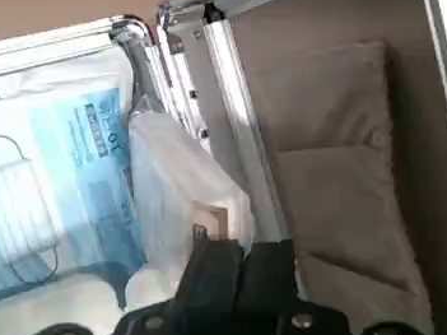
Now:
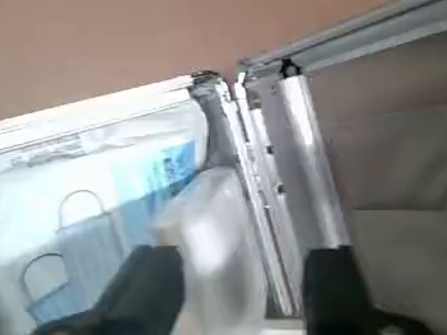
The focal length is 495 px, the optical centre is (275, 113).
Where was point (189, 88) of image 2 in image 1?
[110, 33]
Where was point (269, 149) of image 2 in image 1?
[192, 94]
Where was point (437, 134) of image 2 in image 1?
[347, 72]
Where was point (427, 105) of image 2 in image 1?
[337, 43]
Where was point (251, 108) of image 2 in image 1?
[173, 53]
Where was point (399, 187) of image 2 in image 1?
[315, 127]
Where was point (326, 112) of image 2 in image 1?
[249, 57]
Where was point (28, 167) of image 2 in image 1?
out of view
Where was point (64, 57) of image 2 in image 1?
out of view
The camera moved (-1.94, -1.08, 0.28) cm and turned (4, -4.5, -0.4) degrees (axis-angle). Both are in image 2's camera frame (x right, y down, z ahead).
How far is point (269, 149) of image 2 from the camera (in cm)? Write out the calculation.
In image 1: (192, 94)
Lens distortion: small
Without the rotation = (192, 94) rotated by (-4, 4.5, 0.4) degrees = (232, 128)
Parallax in x = 232 - 269 = -37 px
Pixels from centre = 232 - 275 = -43 px
Depth = (focal length × move right - pixels from centre × move ahead) / parallax = (495 × (-1.94) - (-43) × 0.28) / (-37) = (-960.3 - (-12.04)) / (-37) = -948.26 / (-37) = 25.6 cm
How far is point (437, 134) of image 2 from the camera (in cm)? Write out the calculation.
In image 1: (347, 72)
Lens distortion: small
Without the rotation = (347, 72) rotated by (-4, 4.5, 0.4) degrees = (387, 107)
Parallax in x = 387 - 437 = -50 px
Pixels from centre = 387 - 275 = 112 px
Depth = (focal length × move right - pixels from centre × move ahead) / parallax = (495 × (-1.94) - 112 × 0.28) / (-50) = (-960.3 - 31.36) / (-50) = -991.66 / (-50) = 19.8 cm
